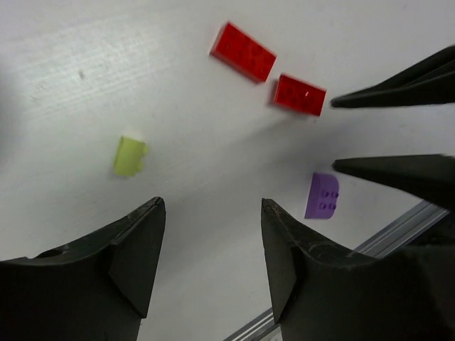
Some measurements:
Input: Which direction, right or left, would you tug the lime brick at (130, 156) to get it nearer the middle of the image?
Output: right
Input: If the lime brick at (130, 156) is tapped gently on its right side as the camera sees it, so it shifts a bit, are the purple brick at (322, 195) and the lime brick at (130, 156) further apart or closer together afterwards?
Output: further apart
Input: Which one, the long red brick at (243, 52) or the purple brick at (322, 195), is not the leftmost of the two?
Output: the purple brick
